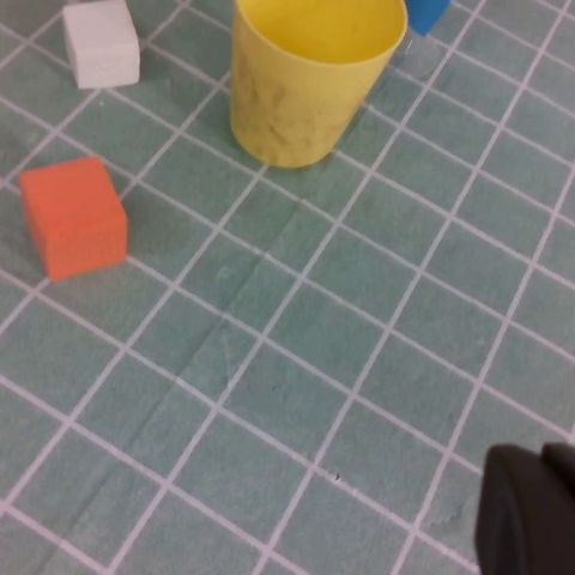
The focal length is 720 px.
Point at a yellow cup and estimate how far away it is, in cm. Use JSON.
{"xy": [312, 78], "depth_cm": 31.7}
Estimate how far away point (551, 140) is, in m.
0.442
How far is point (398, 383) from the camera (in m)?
0.342
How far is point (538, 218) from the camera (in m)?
0.410
